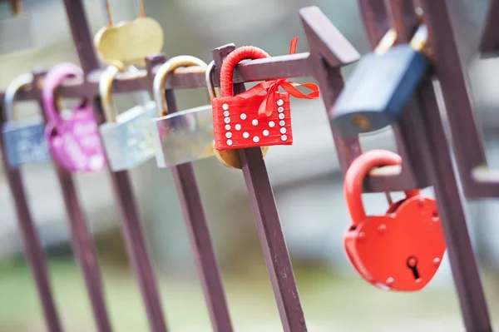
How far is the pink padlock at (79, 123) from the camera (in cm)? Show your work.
Edge pixels: (57, 64), (84, 171)
Real size ≈ 9.7 cm
Apparent size = √((84 - 57)² + (171 - 64)²) = 110 px
Focal length ≈ 1830 px
Distance from the camera = focal length · real size / apparent size = 1830 · 9.7 / 110 = 161.4 cm
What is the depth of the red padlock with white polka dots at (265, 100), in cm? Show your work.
Edge pixels: (211, 98), (317, 98)
Real size ≈ 7.6 cm
Apparent size = 317 - 211 = 106 px
Distance from the camera = focal length · real size / apparent size = 1830 · 7.6 / 106 = 131.2 cm
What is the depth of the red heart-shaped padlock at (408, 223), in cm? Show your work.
Edge pixels: (394, 153), (394, 291)
Real size ≈ 9.9 cm
Apparent size = 291 - 153 = 138 px
Distance from the camera = focal length · real size / apparent size = 1830 · 9.9 / 138 = 131.3 cm
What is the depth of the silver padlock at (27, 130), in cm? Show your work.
Edge pixels: (19, 75), (37, 163)
Real size ≈ 8.3 cm
Apparent size = √((37 - 19)² + (163 - 75)²) = 90 px
Distance from the camera = focal length · real size / apparent size = 1830 · 8.3 / 90 = 168.8 cm
